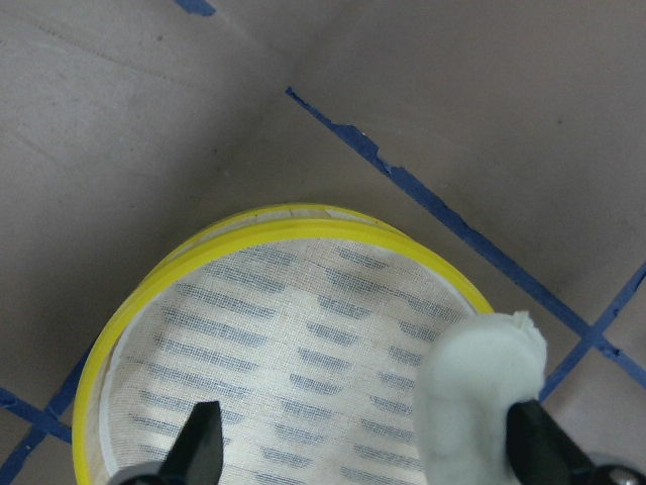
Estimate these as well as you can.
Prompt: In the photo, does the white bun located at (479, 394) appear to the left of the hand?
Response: No.

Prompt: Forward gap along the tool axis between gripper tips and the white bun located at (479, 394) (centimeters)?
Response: I'd say 1.4 cm.

